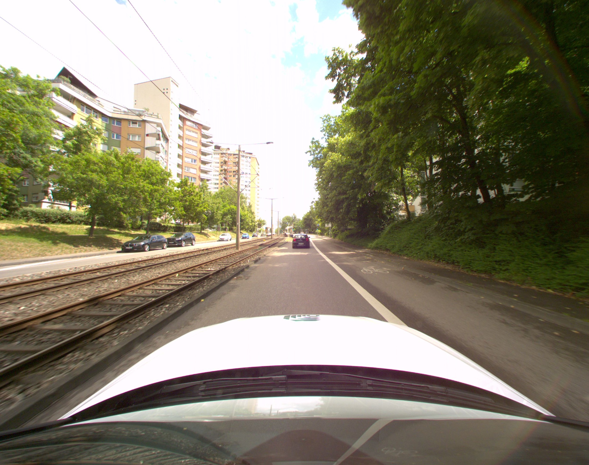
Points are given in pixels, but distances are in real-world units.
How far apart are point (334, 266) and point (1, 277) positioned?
40.0 ft

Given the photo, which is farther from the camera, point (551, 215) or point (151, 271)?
point (151, 271)

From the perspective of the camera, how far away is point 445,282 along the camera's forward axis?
651 cm

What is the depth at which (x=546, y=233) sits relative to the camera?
6584 millimetres

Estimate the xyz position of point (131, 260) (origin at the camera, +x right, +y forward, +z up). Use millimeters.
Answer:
(-9030, 11880, -1532)

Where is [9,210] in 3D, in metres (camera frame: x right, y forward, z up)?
(-26.68, 20.33, 1.88)

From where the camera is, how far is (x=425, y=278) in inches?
283

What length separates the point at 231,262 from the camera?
12316 mm

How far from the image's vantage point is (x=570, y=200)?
267 inches

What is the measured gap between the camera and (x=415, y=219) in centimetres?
1485

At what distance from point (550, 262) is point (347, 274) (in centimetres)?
529

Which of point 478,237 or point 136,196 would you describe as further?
point 136,196

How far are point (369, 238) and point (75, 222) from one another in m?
32.8

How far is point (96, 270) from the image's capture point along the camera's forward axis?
898cm

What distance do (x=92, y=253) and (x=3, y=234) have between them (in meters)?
7.70

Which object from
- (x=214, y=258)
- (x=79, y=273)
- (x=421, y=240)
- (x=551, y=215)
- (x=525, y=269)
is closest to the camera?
(x=525, y=269)

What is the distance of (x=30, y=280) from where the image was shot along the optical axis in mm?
6777

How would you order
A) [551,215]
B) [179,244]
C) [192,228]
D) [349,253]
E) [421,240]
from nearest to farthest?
[551,215] → [421,240] → [349,253] → [179,244] → [192,228]

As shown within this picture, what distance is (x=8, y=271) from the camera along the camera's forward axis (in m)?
9.21

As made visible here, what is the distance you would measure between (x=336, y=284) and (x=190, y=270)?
652cm

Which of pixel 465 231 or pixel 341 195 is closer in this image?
pixel 465 231

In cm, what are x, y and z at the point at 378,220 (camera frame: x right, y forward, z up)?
(744, 2043, 95)

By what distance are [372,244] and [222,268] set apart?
1241cm
